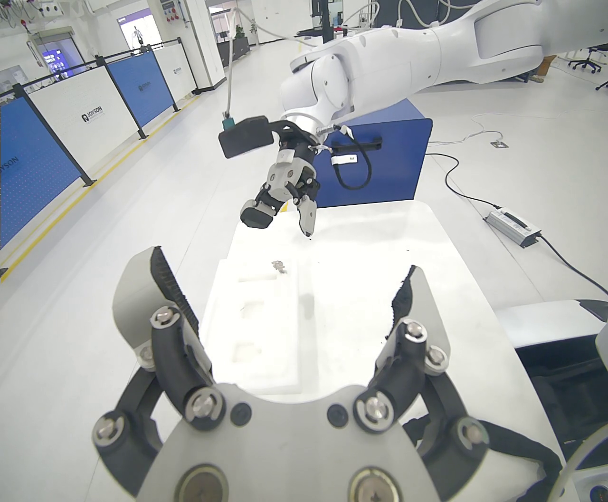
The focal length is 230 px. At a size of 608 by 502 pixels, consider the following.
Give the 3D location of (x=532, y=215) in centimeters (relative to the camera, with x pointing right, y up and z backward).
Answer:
(157.8, 26.1, -138.1)

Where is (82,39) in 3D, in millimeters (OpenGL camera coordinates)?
(-3866, 3993, -3661)

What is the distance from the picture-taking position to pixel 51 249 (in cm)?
193.5

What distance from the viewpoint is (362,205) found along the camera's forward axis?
0.722m

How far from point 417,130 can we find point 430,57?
1.070ft

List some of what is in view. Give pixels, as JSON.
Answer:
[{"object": "blue panel", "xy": [375, 166]}]

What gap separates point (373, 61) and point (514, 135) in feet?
9.431

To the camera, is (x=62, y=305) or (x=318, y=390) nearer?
(x=318, y=390)

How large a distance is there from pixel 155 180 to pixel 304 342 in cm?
279.4

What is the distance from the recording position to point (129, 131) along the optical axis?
351.3cm

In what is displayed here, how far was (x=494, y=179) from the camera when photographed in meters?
1.674

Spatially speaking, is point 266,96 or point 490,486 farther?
point 266,96

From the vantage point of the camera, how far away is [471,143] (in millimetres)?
2084

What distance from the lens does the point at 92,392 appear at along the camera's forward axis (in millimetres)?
1012

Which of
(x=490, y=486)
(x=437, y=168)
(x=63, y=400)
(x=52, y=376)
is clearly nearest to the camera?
(x=490, y=486)

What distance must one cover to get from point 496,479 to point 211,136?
3837mm

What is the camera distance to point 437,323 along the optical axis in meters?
0.088

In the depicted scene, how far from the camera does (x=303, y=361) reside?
1.395 feet
